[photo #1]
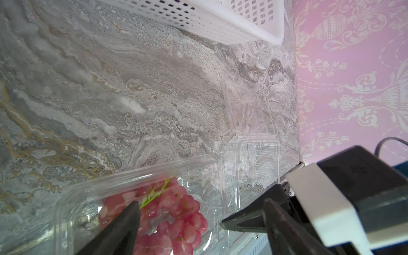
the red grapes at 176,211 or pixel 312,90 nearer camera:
The red grapes at 176,211
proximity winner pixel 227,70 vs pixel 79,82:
Pixel 79,82
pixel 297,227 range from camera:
6.8 centimeters
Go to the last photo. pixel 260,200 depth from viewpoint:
15.9 centimeters
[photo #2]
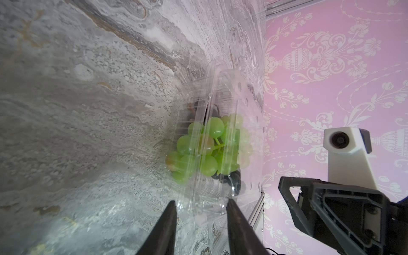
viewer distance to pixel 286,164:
59.0 centimeters
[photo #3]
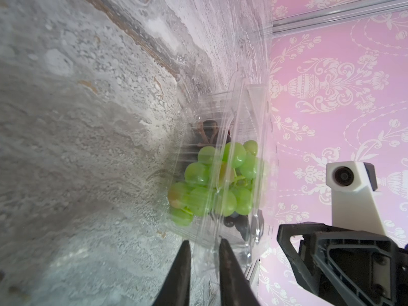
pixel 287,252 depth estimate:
16.0 centimeters
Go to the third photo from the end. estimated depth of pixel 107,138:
17.3 centimeters
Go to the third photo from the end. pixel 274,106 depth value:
47.0 centimeters
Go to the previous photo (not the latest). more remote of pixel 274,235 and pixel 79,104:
Pixel 274,235
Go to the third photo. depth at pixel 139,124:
11.8 centimeters
